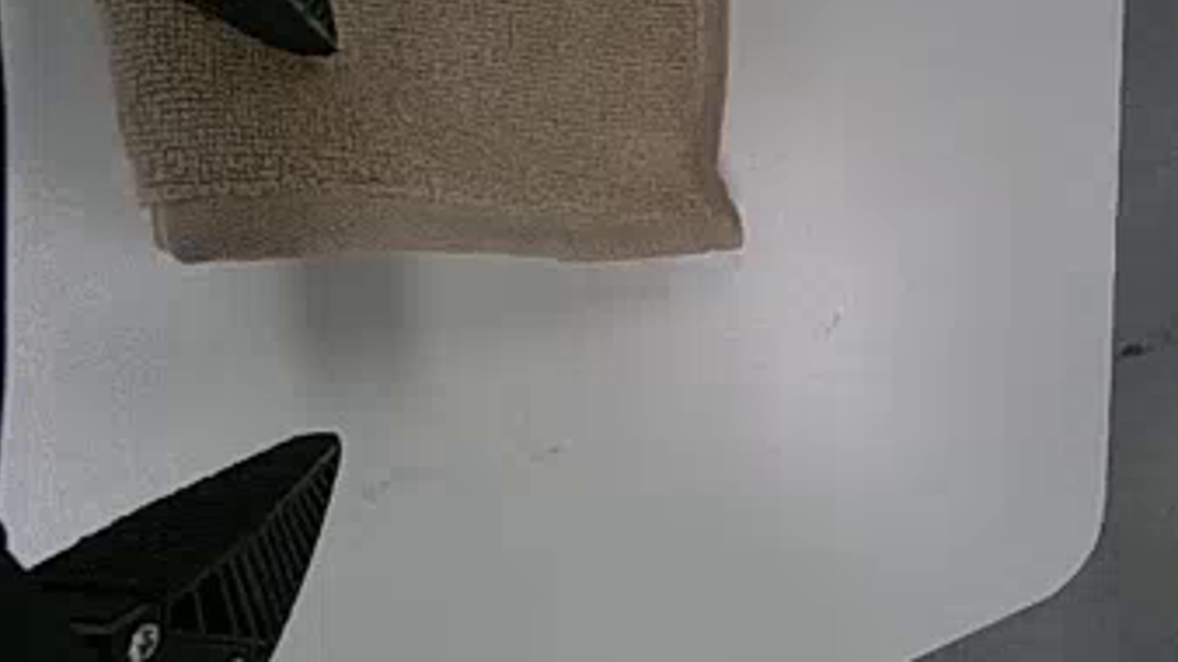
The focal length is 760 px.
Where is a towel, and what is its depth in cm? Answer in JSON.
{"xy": [496, 36], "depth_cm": 20.5}
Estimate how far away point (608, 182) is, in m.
0.224
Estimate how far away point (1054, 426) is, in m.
0.340
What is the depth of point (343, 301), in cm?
21.0
